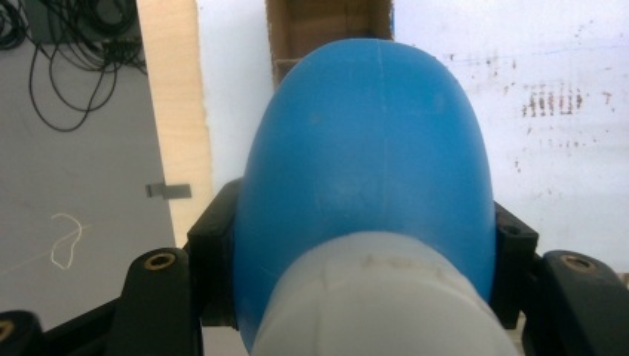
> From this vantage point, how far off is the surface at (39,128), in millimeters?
It's roughly 1173 mm from the lens.
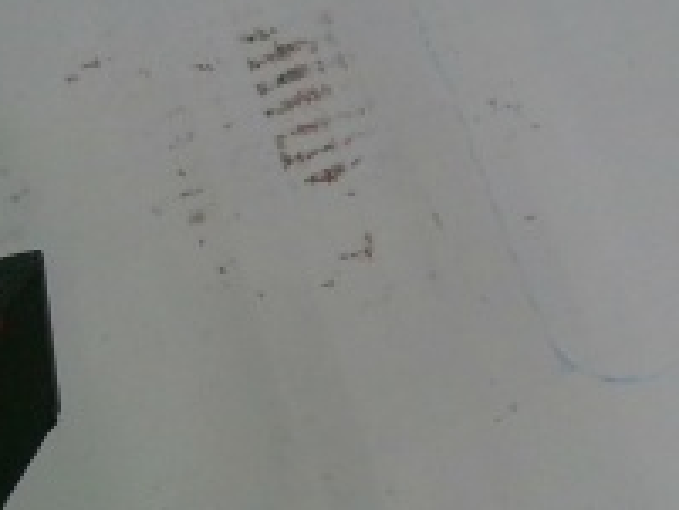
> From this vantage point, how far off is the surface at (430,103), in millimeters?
It's roughly 308 mm from the lens.
